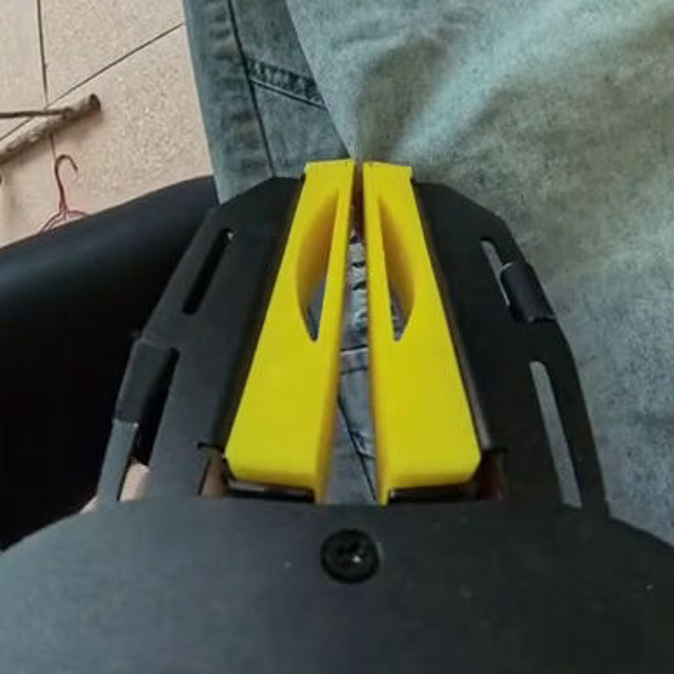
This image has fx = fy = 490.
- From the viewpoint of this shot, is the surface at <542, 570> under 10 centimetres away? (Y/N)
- Y
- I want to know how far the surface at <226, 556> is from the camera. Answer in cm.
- about 5.4 centimetres
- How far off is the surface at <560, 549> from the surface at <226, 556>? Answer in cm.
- about 3.8 centimetres
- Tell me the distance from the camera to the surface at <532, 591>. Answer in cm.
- about 5.1 centimetres
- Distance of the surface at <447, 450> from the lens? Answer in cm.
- about 6.9 centimetres
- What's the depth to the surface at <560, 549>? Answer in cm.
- about 5.4 centimetres
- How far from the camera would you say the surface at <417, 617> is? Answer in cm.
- about 5.0 centimetres
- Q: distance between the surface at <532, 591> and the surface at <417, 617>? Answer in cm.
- about 1.3 centimetres
